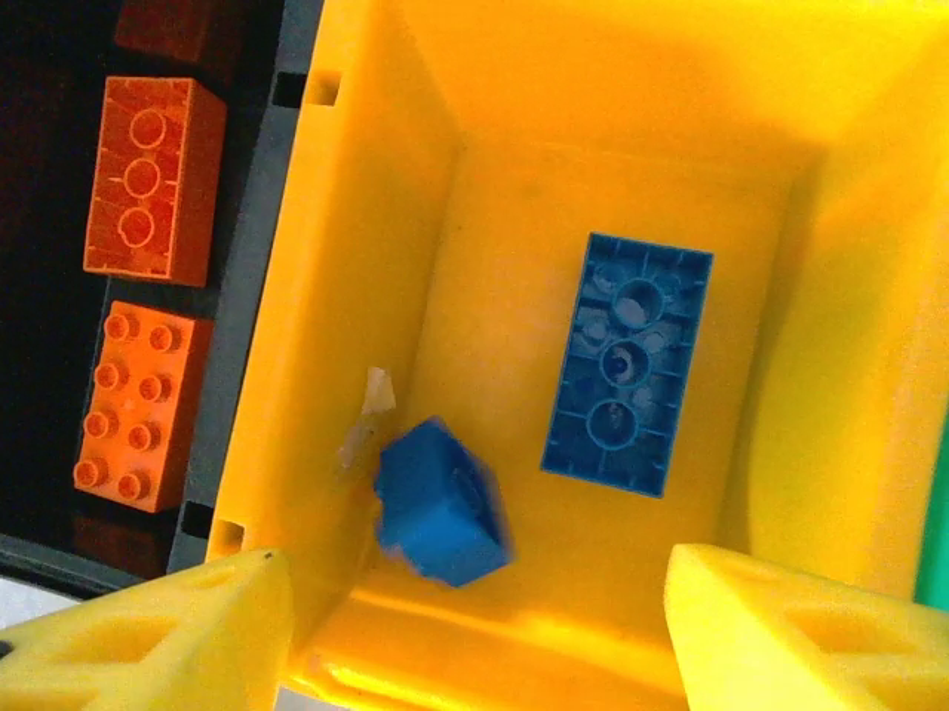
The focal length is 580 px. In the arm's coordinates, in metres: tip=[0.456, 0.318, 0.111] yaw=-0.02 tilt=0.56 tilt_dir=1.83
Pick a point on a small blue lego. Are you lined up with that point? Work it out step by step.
Small blue lego: at (439, 501)
Where the gripper would land: (524, 495)
Offset right in the image ≈ -0.016 m
Offset up in the image ≈ 0.005 m
Image right, in the arm's axes = (cos(yaw), sin(yaw)) = (cos(-0.02), sin(-0.02)) = (1.000, -0.020)
Image up, in the arm's axes = (-sin(yaw), cos(yaw)) = (0.020, 1.000)
Move = offset right × image right + offset up × image up = -0.016 × (1.000, -0.020) + 0.005 × (0.020, 1.000) = (-0.016, 0.005) m
Target = tip + move = (0.456, 0.318) + (-0.016, 0.005) = (0.440, 0.323) m
Distance to move = √((-0.016)² + 0.005²) = 0.017 m
Lined up (within 0.02 m)? 0.017 < 0.02, so yes
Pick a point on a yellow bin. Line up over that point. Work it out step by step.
Yellow bin: at (340, 268)
Where the gripper would land: (524, 495)
Offset right in the image ≈ -0.031 m
Offset up in the image ≈ 0.055 m
Image right, in the arm's axes = (cos(yaw), sin(yaw)) = (cos(-0.02), sin(-0.02)) = (1.000, -0.020)
Image up, in the arm's axes = (-sin(yaw), cos(yaw)) = (0.020, 1.000)
Move = offset right × image right + offset up × image up = -0.031 × (1.000, -0.020) + 0.055 × (0.020, 1.000) = (-0.030, 0.056) m
Target = tip + move = (0.456, 0.318) + (-0.030, 0.056) = (0.426, 0.374) m
Distance to move = √((-0.030)² + 0.056²) = 0.064 m
Lined up to begin with (within 0.02 m)? 0.064 ≥ 0.02, so no
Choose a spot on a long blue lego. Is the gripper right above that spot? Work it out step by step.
Long blue lego: at (626, 362)
Where the gripper would land: (524, 495)
Offset right in the image ≈ 0.029 m
Offset up in the image ≈ 0.039 m
Image right, in the arm's axes = (cos(yaw), sin(yaw)) = (cos(-0.02), sin(-0.02)) = (1.000, -0.020)
Image up, in the arm's axes = (-sin(yaw), cos(yaw)) = (0.020, 1.000)
Move = offset right × image right + offset up × image up = 0.029 × (1.000, -0.020) + 0.039 × (0.020, 1.000) = (0.030, 0.038) m
Target = tip + move = (0.456, 0.318) + (0.030, 0.038) = (0.486, 0.356) m
Distance to move = √(0.030² + 0.038²) = 0.048 m
Lined up (within 0.02 m)? 0.048 ≥ 0.02, so no
